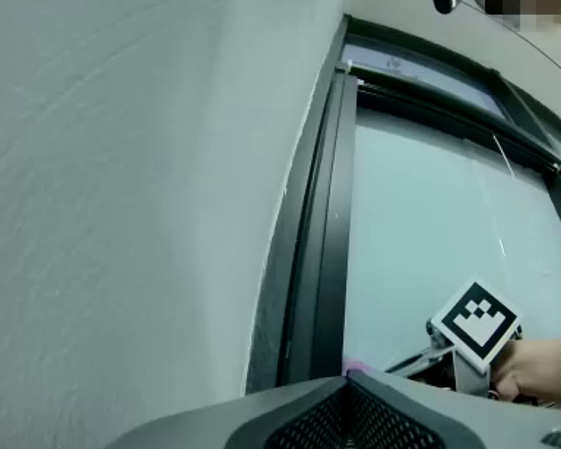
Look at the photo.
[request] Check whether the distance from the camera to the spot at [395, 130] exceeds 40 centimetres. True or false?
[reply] true
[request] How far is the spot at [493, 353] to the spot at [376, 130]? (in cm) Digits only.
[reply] 54.6
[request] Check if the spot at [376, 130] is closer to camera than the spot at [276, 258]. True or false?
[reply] false
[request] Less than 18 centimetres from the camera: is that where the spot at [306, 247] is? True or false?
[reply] false
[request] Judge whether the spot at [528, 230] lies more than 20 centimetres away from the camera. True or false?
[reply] true
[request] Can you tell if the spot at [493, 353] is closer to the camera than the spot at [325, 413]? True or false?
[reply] false
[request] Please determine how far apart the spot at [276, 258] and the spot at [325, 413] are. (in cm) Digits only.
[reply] 18.1
